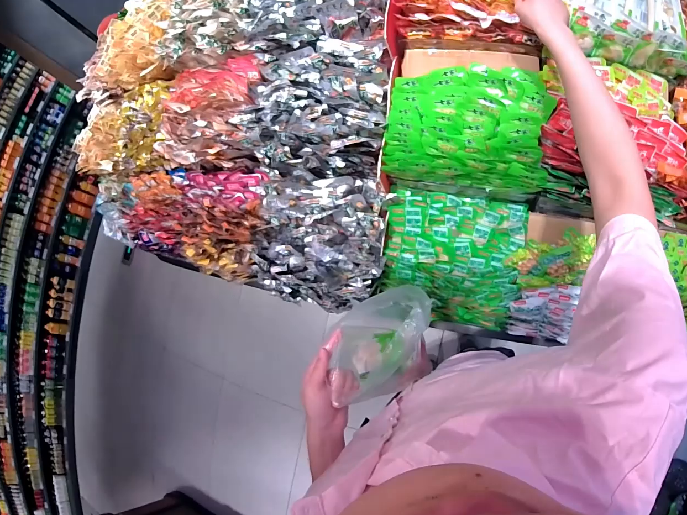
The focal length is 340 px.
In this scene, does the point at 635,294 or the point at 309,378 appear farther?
the point at 309,378

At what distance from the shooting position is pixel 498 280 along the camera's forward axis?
0.646 meters

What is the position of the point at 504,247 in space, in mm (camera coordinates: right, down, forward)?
(338, -19, 656)

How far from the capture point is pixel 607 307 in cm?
22.9

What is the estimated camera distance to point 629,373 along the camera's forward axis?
0.504 feet

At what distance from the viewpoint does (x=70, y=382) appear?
3772 millimetres

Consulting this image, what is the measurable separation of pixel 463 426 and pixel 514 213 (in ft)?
1.712

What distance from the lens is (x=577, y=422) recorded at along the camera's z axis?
0.163m

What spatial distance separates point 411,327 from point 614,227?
0.369m

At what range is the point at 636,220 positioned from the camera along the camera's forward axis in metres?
0.242

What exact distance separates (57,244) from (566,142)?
5.444 m

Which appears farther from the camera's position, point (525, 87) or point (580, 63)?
point (525, 87)

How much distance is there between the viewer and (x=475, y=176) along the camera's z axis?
560 millimetres

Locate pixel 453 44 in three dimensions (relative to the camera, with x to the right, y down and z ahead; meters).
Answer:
(0.214, -0.421, 0.549)

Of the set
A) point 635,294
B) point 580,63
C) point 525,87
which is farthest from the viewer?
point 525,87

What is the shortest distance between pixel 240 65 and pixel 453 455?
86.2 cm

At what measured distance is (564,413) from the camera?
0.566 feet

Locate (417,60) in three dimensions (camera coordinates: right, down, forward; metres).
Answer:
(0.146, -0.394, 0.585)

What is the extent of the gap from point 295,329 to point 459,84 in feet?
5.243

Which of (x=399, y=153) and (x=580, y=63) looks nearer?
(x=580, y=63)

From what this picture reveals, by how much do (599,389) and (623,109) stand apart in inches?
22.13

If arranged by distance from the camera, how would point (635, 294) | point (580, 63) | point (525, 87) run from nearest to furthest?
point (635, 294)
point (580, 63)
point (525, 87)

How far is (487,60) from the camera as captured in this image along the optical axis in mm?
528
